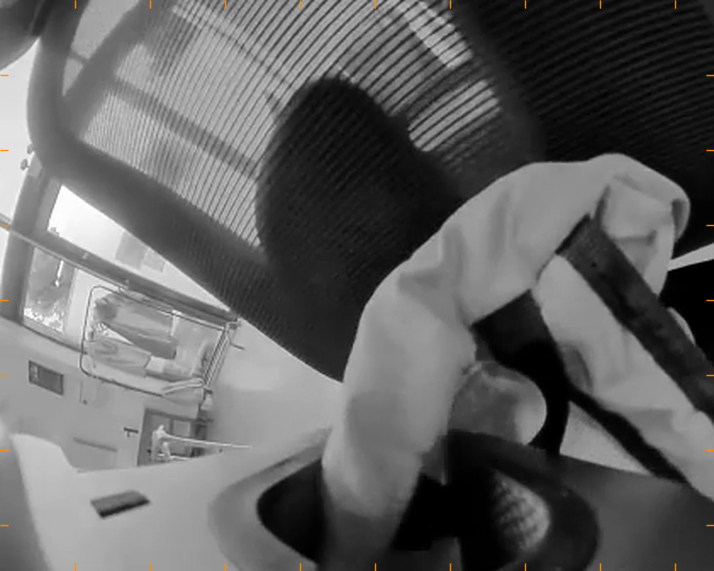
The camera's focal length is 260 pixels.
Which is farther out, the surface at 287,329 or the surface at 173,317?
The surface at 173,317.
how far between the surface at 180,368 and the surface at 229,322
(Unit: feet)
2.8 feet.
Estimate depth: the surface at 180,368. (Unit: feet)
9.1 feet.
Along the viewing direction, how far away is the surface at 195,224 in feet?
0.6 feet.
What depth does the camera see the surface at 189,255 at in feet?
0.7 feet.
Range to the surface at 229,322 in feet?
9.5 feet.
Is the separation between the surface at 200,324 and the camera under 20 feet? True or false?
True.
